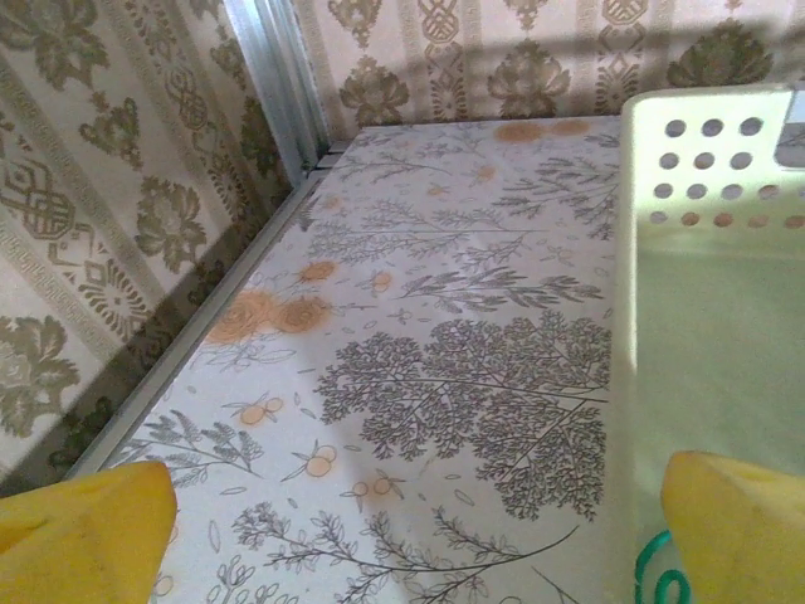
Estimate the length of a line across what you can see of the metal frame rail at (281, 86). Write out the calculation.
Real size ≈ 5.4 cm
Edge pixels: (258, 95), (311, 75)
Apparent size = √((311 - 258)² + (95 - 75)²) = 57 px
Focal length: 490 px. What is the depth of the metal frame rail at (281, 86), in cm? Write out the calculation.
Depth = focal length × real size / apparent size = 490 × 5.4 / 57 = 46.4 cm
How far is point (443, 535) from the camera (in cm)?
17.8
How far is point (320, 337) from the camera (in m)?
0.266
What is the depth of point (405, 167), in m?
0.390
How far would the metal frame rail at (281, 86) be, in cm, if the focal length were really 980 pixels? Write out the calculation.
Depth = focal length × real size / apparent size = 980 × 5.4 / 57 = 92.8 cm
